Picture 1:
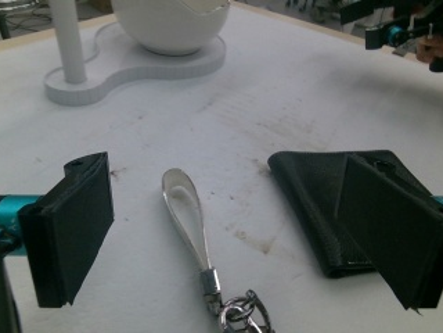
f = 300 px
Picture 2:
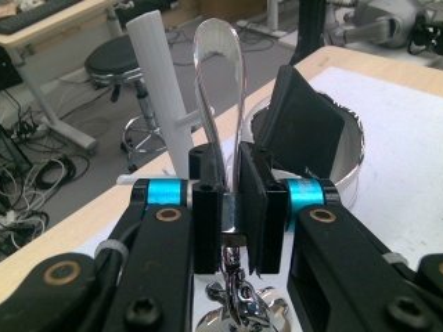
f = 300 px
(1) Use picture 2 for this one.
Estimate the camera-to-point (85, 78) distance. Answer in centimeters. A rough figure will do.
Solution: 215 centimetres, roughly.
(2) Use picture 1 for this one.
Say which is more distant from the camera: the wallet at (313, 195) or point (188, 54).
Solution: Point (188, 54) is deeper.
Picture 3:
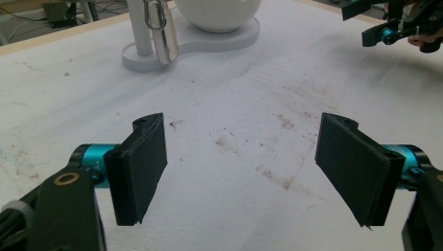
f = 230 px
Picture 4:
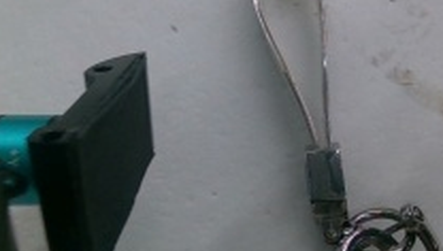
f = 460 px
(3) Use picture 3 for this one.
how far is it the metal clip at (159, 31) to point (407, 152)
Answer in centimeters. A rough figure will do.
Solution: They're about 24 centimetres apart.
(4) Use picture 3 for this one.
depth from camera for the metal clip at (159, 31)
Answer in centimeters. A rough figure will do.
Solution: Estimated at 25 centimetres.
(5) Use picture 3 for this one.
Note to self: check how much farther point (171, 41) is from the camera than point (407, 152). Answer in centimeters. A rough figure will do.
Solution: 19 centimetres, approximately.
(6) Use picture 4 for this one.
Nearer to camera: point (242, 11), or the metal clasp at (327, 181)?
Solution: Going with the metal clasp at (327, 181).
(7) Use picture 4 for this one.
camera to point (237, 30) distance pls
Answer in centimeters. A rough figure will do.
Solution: That's 15 centimetres.
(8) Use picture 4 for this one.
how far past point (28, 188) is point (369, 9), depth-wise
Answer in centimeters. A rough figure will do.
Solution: I'd say 7 centimetres.
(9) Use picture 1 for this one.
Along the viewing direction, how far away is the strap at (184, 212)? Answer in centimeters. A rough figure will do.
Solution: Close to 20 centimetres.
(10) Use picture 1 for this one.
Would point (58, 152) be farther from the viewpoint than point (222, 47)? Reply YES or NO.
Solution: NO
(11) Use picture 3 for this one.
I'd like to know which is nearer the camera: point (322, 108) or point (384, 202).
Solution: Point (384, 202) is closest.
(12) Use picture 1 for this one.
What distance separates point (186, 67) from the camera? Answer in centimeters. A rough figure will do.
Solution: 34 centimetres from the camera.
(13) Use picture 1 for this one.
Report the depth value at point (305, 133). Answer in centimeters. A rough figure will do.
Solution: Roughly 30 centimetres from the viewpoint.
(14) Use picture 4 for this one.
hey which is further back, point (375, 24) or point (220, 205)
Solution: My answer is point (375, 24).
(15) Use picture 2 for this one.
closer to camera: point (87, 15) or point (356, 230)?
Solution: Point (356, 230) is in front.
